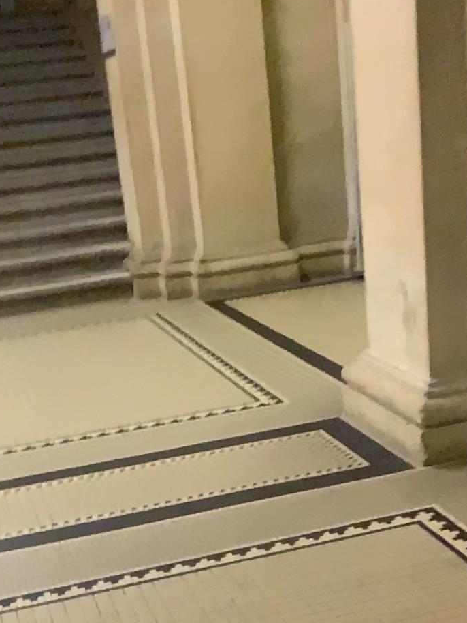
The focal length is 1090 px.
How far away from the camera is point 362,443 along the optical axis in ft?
13.1

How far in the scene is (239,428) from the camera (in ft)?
14.2

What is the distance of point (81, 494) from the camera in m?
3.81

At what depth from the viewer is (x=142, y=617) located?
287 cm

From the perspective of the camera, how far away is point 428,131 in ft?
12.3

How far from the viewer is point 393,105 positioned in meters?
3.83

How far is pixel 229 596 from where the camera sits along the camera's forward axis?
2.94 m
